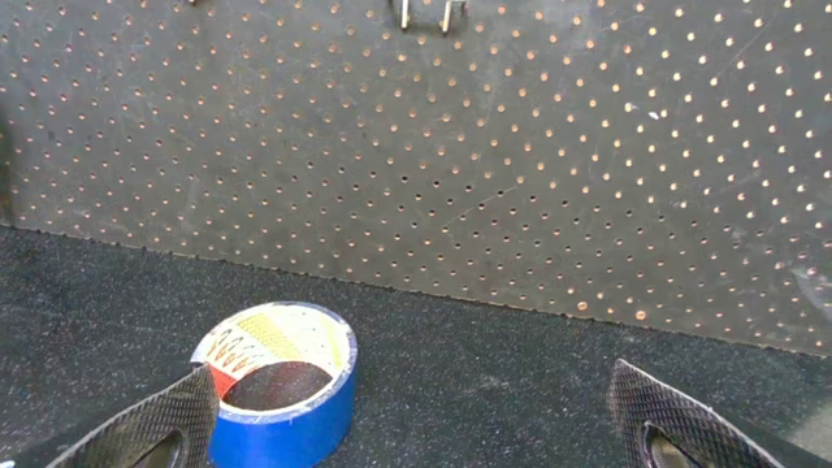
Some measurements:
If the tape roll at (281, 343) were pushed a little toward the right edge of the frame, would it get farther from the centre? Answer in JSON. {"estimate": "no"}
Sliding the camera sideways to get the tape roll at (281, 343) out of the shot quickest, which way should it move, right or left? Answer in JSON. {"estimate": "right"}
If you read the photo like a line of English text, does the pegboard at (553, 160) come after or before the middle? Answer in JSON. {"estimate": "after"}
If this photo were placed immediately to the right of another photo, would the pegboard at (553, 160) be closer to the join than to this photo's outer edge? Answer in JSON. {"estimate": "no"}
